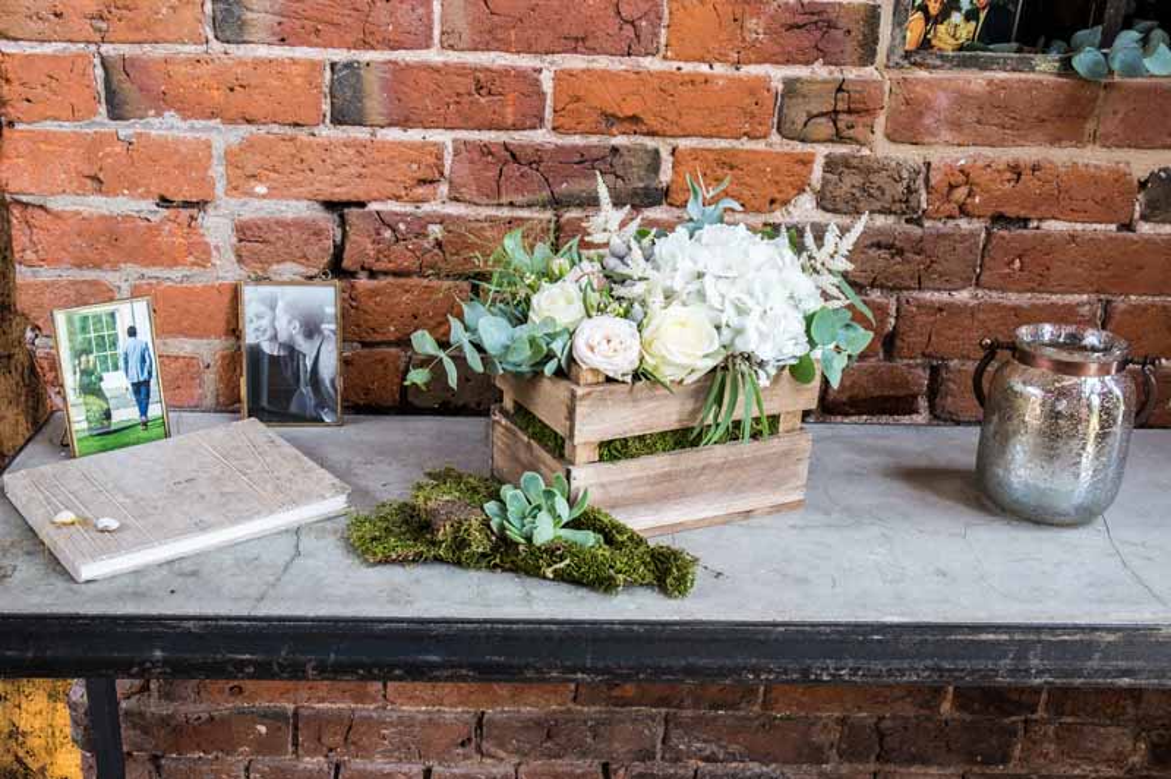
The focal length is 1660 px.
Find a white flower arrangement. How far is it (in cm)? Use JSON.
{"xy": [666, 308], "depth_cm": 143.5}
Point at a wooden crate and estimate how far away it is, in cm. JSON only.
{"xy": [653, 475], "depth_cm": 147.8}
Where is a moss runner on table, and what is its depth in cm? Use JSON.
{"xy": [480, 548], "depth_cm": 141.6}
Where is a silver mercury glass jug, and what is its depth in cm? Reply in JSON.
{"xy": [1059, 422], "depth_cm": 148.4}
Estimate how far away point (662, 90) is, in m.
1.676
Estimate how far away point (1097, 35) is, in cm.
169.6
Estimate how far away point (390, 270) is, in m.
1.722
